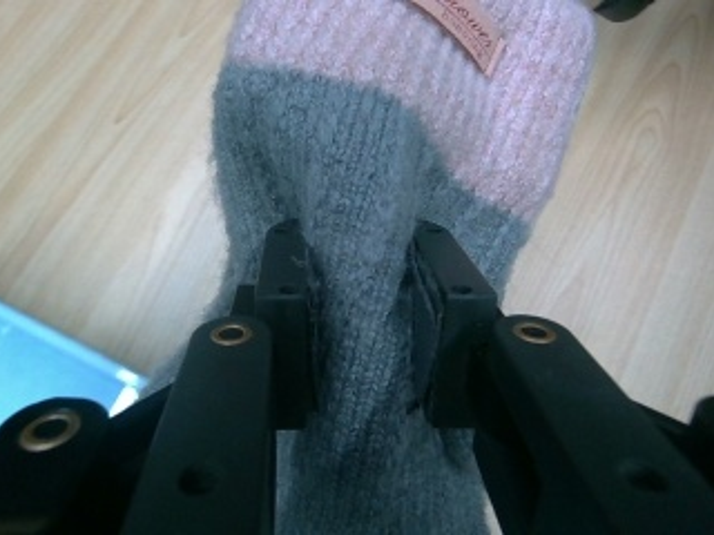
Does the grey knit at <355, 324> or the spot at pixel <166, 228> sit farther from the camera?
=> spot at pixel <166, 228>
